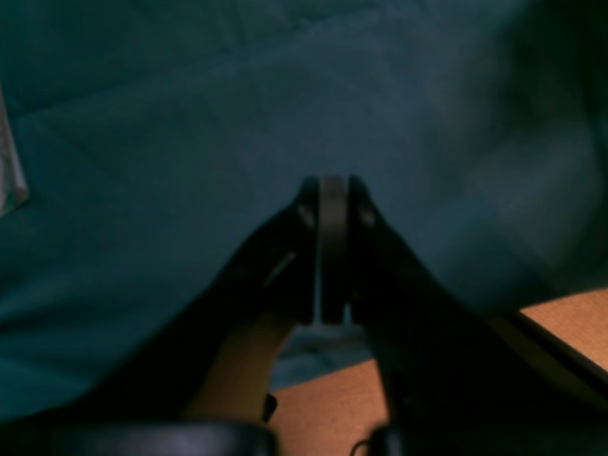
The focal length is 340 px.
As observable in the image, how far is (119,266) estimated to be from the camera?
21.7 cm

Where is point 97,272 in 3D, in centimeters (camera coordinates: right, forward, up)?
(-12.5, 22.1, -2.7)

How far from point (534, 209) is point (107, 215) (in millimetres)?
239

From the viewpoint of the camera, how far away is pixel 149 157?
0.683 feet

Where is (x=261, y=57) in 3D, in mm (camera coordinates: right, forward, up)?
(-22, 190, 92)

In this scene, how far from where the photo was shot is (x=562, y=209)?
0.527 feet

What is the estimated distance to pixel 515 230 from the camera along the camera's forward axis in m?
0.166

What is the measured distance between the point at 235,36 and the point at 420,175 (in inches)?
4.94

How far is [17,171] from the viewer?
0.750 ft

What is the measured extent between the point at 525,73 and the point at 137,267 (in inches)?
9.36

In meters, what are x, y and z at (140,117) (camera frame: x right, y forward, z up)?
(-0.094, 0.208, 0.064)

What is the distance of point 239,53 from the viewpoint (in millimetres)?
192

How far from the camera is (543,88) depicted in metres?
0.160

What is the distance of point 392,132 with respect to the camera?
0.582ft

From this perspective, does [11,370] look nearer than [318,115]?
No

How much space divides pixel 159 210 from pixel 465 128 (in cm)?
17.5

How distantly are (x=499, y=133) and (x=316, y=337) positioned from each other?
5.73 inches

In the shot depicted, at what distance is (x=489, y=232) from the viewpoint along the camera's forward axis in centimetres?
16.9

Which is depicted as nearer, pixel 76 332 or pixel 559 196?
pixel 559 196

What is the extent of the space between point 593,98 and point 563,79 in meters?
0.017

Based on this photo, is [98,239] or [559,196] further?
[98,239]
